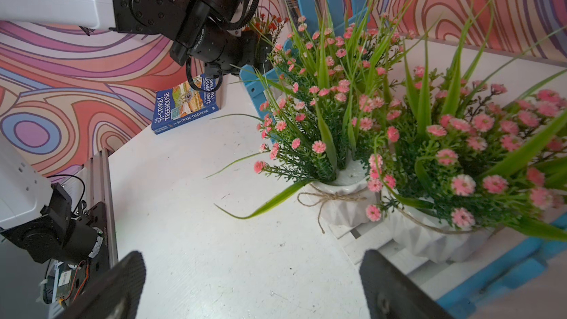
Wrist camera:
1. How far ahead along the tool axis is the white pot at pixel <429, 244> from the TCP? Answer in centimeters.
8.3 cm.
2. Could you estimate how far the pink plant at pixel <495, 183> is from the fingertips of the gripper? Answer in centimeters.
14.7 cm.
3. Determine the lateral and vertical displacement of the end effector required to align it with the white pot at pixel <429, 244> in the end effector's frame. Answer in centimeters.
Right: 16.0 cm, down: 9.1 cm.
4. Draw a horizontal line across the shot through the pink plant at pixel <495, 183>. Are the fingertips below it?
Yes.
